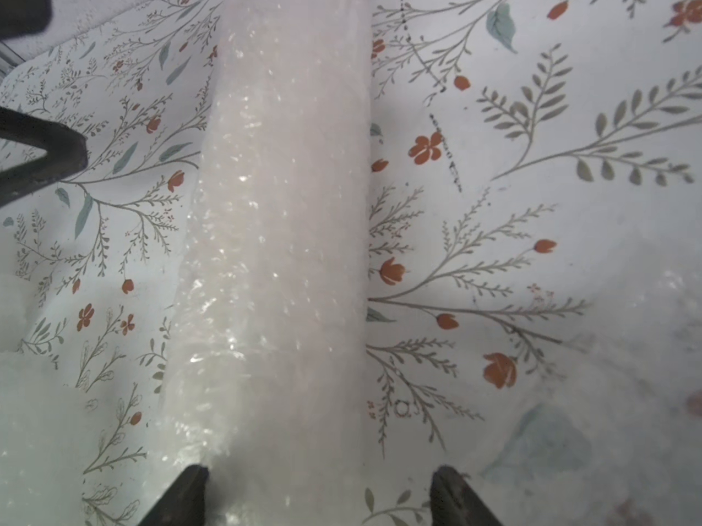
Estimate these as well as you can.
Please report the distance between the lens and the spot at pixel x=411, y=450. Report lengths in centimeters.
=> About 13.5 centimeters from the camera.
Does the spot at pixel x=660, y=218 fall at a range of less than 30 centimeters from the camera?
=> Yes.
The spot at pixel x=600, y=104 vs the spot at pixel x=2, y=184: is the first one nearer the camera?
=> No.
